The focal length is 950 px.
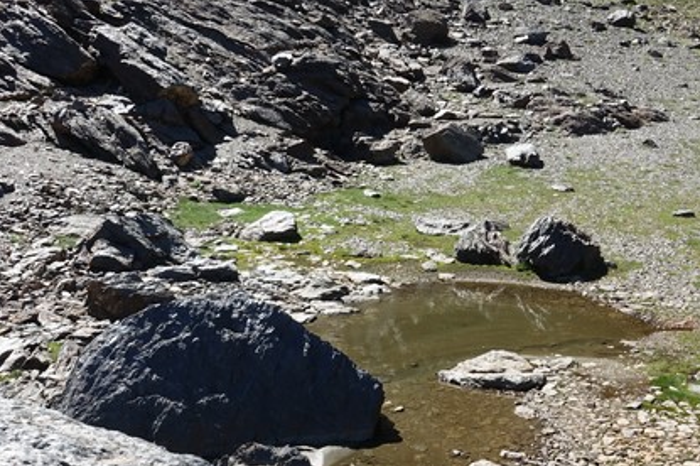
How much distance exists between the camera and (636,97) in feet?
163

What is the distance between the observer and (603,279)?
26.1 meters

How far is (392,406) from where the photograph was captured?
17387 millimetres

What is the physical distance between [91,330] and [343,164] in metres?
21.3

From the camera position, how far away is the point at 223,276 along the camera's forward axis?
2379 cm

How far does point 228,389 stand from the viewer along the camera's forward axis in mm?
15272

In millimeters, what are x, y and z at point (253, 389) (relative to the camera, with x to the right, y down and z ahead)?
(-1540, 2511, 15389)

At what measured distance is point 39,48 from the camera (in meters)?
37.6

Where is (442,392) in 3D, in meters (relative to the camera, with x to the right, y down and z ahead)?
(1.77, 3.03, 18.02)

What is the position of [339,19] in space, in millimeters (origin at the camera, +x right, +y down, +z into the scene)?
(-536, -11747, 52182)

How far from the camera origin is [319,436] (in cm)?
1536

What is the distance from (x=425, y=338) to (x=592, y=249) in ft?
24.5

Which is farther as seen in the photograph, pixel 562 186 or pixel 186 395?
pixel 562 186

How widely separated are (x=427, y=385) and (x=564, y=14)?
47769mm

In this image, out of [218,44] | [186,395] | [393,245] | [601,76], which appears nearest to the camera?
[186,395]

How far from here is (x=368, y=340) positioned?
21.5 m

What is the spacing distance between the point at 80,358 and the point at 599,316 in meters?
13.0

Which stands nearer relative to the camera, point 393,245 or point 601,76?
point 393,245

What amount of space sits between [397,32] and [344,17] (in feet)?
10.9

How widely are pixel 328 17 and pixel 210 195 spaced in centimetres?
2029

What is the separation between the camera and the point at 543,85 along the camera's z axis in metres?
50.0

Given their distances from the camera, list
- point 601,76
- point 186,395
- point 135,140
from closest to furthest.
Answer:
point 186,395, point 135,140, point 601,76

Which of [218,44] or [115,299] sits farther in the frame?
[218,44]
